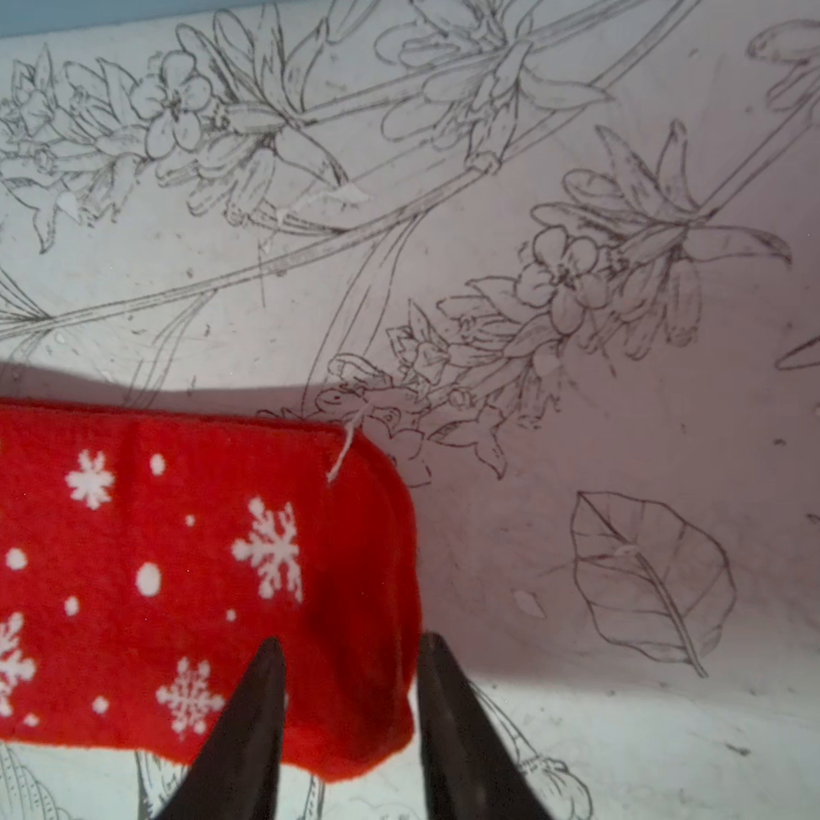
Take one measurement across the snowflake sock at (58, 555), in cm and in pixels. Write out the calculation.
Actual span ≈ 7.8 cm
Opposite edges: (38, 742), (74, 406)
Span in the image = sqrt((74 - 38)^2 + (742 - 406)^2) = 338 px
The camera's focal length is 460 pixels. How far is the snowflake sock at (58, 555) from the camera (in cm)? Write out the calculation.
Distance from the camera = focal length * actual span / span in the image = 460 * 7.8 / 338 = 10.6 cm
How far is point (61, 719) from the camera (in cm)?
11.3
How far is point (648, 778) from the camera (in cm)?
11.5
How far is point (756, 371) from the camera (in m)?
0.103
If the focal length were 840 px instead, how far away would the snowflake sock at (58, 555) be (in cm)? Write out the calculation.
Distance from the camera = focal length * actual span / span in the image = 840 * 7.8 / 338 = 19.4 cm
